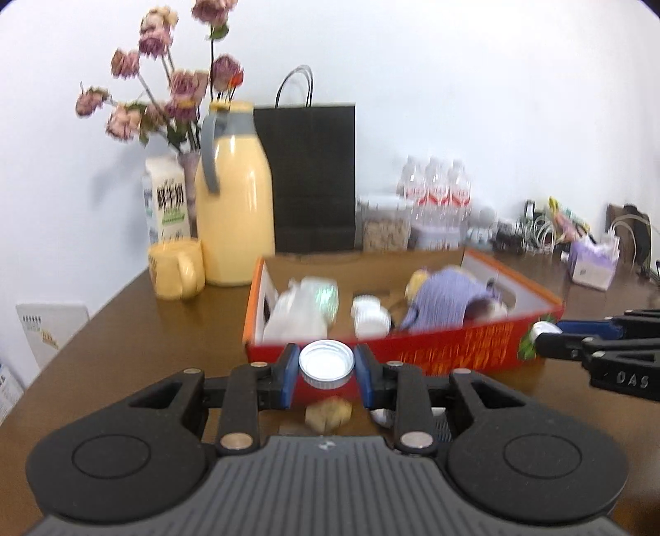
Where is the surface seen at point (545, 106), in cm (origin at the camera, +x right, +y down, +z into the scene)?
(68.9, -53.7, 68.3)

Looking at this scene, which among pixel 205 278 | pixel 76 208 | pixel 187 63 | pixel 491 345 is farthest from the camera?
pixel 76 208

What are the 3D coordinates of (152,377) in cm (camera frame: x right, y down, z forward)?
(-18.6, 10.7, 27.5)

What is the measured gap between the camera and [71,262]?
0.701 m

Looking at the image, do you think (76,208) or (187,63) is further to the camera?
(76,208)

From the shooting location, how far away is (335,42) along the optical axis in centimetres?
59.6

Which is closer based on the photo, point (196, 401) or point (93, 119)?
point (196, 401)

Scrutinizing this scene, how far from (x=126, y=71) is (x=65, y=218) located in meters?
0.512

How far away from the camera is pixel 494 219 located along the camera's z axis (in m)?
0.731

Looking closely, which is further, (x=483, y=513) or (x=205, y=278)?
(x=205, y=278)

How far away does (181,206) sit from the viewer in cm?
55.4

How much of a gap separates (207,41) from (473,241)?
87.5 centimetres

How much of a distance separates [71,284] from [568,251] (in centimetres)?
151.9

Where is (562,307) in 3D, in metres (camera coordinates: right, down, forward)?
(0.257, 0.034, 0.264)

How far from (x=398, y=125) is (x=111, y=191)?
2.533 ft

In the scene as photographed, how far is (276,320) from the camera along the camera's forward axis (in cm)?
26.5

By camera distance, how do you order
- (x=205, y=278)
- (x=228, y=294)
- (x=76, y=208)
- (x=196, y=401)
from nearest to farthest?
(x=196, y=401) → (x=228, y=294) → (x=205, y=278) → (x=76, y=208)

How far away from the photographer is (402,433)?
63 millimetres

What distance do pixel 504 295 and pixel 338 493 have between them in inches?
15.93

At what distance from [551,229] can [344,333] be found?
747mm

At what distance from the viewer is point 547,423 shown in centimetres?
5.5

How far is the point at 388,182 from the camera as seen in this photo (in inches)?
29.00

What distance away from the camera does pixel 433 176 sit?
718 millimetres
